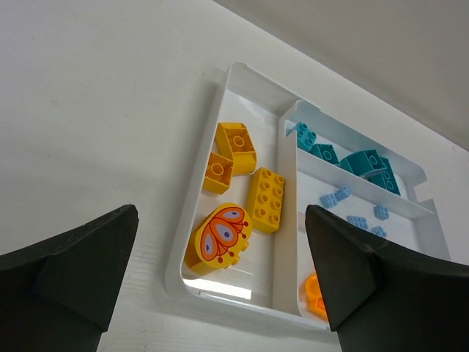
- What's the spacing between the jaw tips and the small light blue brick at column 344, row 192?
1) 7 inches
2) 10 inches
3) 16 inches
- 2
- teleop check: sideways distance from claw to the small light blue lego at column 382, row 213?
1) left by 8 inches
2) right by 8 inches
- 2
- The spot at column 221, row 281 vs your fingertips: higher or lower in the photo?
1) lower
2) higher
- 1
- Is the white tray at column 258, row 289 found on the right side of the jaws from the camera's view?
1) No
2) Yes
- 2
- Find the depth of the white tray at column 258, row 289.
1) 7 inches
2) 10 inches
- 2
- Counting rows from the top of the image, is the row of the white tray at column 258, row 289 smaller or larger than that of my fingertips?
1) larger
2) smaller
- 1
